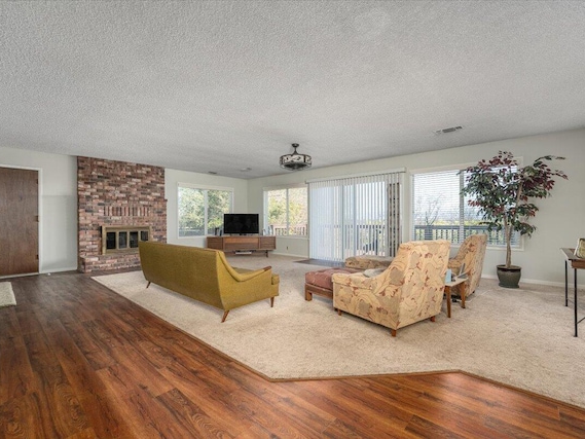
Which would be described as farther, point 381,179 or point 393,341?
point 381,179

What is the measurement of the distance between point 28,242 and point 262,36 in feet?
21.2

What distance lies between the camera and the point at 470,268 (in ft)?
11.8

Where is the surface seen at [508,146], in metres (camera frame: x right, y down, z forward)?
(3.83, -1.29, 4.81)

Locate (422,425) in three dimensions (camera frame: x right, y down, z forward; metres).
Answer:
(0.71, 1.12, 1.50)

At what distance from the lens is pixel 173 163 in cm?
703

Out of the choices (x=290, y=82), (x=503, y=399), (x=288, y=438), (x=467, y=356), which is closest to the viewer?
(x=288, y=438)

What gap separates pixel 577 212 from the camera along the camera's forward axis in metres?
4.26

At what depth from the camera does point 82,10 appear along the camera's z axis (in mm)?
1881

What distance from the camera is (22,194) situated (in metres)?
5.67

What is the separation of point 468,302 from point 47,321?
5003 millimetres

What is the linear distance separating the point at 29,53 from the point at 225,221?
6.33m

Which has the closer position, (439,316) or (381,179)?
(439,316)

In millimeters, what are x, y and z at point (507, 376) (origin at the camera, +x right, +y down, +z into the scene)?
(1520, 1110, 1920)

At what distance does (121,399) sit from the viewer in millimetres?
1776

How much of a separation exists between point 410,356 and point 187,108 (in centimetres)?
362

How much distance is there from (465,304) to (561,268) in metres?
2.43

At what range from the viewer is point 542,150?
14.8 ft

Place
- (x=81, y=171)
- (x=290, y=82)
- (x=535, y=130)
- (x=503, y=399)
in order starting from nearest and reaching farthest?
(x=503, y=399)
(x=290, y=82)
(x=535, y=130)
(x=81, y=171)

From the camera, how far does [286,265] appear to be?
21.9 ft

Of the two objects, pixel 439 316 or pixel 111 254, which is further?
pixel 111 254

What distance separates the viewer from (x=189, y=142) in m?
5.10

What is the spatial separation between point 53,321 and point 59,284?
2.26m
